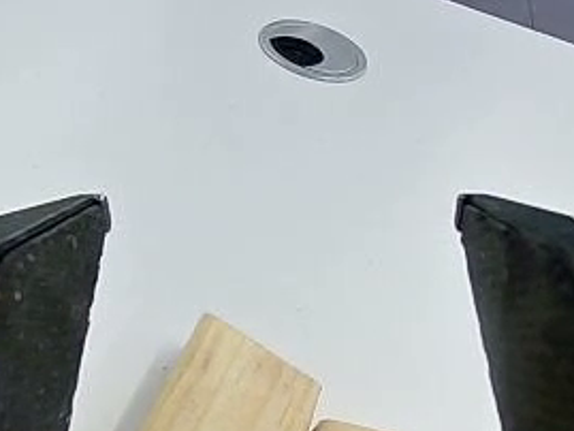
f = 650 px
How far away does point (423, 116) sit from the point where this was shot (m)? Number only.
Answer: 0.312
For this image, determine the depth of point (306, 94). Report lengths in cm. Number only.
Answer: 30.1
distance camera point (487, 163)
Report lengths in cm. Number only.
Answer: 29.7
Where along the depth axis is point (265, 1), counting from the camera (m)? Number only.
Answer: 0.360
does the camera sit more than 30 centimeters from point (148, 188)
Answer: no
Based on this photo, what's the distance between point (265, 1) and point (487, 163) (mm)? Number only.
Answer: 157
